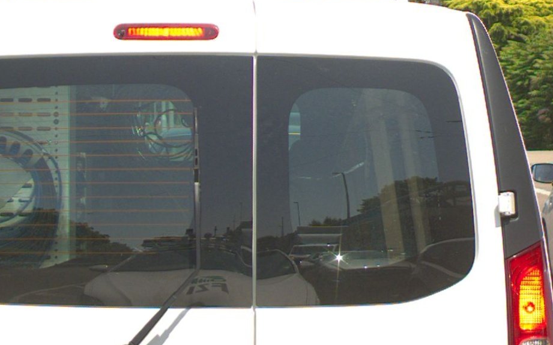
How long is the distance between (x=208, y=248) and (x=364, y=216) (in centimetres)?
102

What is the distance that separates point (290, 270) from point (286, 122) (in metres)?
0.37

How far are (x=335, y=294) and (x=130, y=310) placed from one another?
0.44 m

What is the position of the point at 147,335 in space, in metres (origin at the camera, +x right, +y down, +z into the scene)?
(-0.28, 0.35, 4.45)

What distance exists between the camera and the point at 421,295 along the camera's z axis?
447 centimetres

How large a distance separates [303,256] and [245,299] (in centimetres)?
16

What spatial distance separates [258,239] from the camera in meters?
4.38

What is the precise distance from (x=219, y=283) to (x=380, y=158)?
26.9 inches

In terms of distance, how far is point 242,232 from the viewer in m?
4.40

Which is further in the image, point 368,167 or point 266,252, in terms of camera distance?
point 368,167

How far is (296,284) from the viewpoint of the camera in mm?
4399

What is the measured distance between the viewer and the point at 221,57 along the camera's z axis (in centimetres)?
447

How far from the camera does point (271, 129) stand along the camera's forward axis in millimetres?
4530

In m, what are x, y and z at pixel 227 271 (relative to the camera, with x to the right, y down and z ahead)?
(-0.10, 0.21, 4.39)

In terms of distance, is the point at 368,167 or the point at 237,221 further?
the point at 368,167

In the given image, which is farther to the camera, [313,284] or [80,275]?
[80,275]

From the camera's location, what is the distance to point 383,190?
504cm

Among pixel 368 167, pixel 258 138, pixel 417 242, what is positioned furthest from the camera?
pixel 368 167

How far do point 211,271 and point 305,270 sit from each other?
0.66ft

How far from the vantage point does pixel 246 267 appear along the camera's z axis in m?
4.41

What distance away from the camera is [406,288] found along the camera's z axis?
476 centimetres

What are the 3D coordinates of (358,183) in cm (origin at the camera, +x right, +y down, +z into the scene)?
(21, 3, 526)

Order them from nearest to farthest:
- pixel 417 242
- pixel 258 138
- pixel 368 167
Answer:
pixel 258 138
pixel 417 242
pixel 368 167
